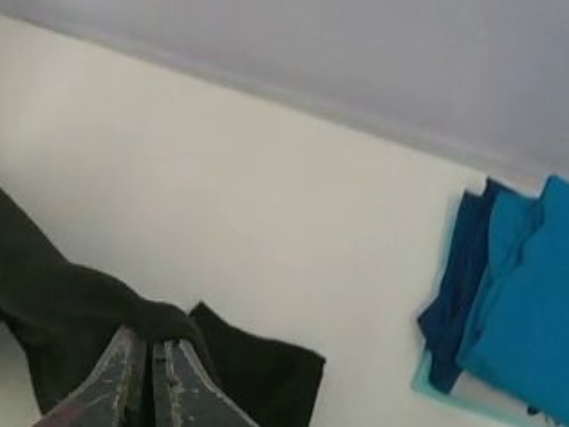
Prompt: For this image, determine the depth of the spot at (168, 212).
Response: About 27.4 inches

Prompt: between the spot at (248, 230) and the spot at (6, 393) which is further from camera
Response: The spot at (248, 230)

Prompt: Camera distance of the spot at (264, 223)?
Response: About 27.6 inches

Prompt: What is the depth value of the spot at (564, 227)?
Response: About 26.1 inches

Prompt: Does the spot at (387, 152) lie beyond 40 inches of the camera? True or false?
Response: False

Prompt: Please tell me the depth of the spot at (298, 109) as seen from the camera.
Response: About 30.6 inches

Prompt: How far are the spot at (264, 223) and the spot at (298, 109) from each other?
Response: About 5.8 inches

